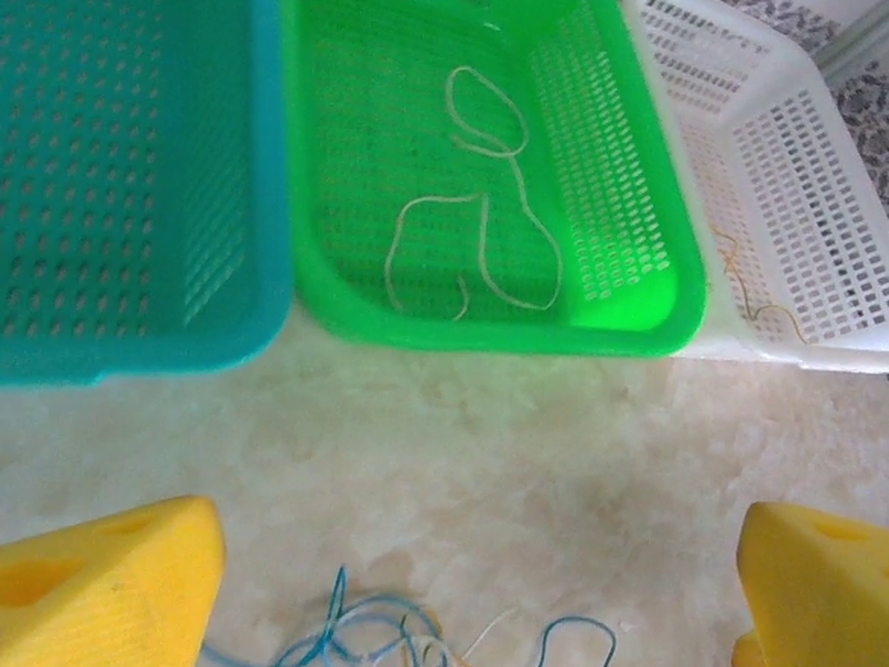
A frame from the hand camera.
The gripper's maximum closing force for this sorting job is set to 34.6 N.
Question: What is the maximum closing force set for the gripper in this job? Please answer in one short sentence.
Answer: The maximum closing force is set to 34.6 N.

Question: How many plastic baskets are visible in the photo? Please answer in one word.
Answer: Three

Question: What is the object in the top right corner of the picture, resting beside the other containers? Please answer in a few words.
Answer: A white plastic basket

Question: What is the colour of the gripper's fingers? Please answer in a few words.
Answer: Bright yellow

Question: Please say if the white plastic basket at x=851, y=353 is on the left or right of the tool.
Answer: Right

